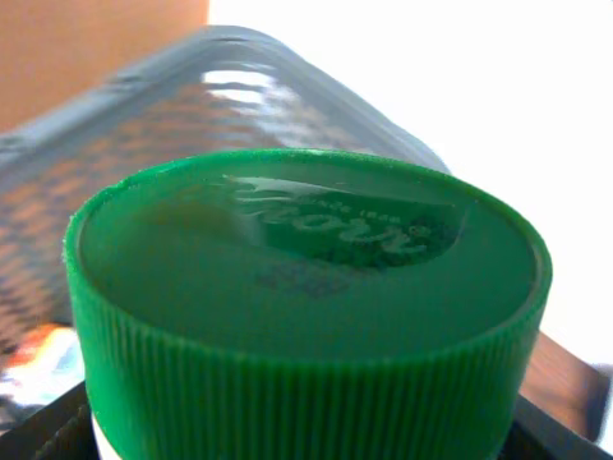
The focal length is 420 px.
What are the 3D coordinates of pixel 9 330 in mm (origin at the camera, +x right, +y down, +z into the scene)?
(-284, 96, 378)

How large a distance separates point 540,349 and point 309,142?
491mm

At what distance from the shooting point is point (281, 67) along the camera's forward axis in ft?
1.34

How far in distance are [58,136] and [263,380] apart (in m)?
0.31

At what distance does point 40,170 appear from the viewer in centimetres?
29.3

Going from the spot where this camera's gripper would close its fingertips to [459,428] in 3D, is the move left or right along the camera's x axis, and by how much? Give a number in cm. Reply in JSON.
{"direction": "right", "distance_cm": 2.8}

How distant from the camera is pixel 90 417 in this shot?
0.234 ft

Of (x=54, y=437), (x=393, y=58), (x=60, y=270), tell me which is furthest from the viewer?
(x=393, y=58)

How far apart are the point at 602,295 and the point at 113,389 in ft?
2.14

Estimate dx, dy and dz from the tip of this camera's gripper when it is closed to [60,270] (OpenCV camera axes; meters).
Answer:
(-0.231, 0.005, 0.290)

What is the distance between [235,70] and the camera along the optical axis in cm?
41.3

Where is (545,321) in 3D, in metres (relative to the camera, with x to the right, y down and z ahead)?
(0.360, 0.138, 0.642)

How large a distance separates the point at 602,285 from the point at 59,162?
0.63 meters

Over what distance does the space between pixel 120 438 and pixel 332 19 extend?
541mm

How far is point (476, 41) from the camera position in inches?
17.02

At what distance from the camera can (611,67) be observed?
38.6 cm

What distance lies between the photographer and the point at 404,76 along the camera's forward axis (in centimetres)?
50.6

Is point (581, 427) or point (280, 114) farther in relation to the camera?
point (581, 427)

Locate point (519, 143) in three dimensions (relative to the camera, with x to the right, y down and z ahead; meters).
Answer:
(0.240, -0.098, 0.481)

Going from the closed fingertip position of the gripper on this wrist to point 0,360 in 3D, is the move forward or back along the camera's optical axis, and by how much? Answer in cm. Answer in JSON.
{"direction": "forward", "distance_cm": 29.3}

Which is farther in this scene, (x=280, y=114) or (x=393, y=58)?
(x=393, y=58)

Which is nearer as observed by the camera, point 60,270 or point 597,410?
point 60,270

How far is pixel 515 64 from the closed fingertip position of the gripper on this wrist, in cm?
44.3

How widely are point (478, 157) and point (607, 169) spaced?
130mm

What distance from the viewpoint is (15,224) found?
0.30 meters

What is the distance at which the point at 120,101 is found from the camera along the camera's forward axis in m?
0.33

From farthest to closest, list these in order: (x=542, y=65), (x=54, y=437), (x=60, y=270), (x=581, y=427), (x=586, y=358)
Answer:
(x=586, y=358), (x=581, y=427), (x=542, y=65), (x=60, y=270), (x=54, y=437)
